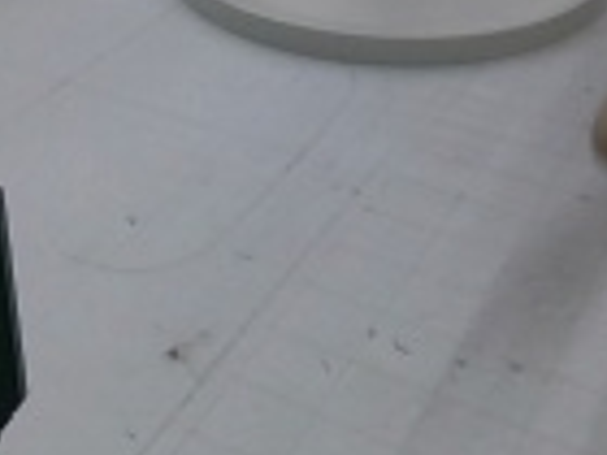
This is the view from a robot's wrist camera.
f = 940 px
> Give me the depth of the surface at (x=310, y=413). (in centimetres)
Approx. 23.9 cm
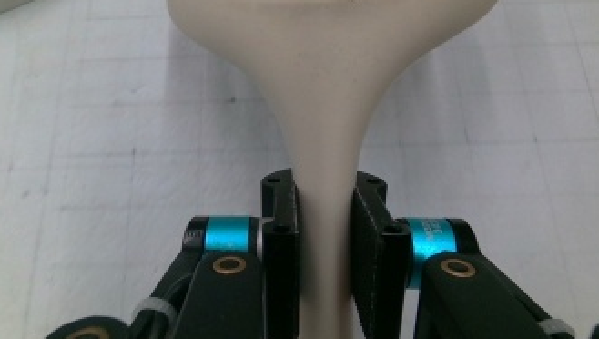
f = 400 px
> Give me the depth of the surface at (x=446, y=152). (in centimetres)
Approx. 14.2 cm
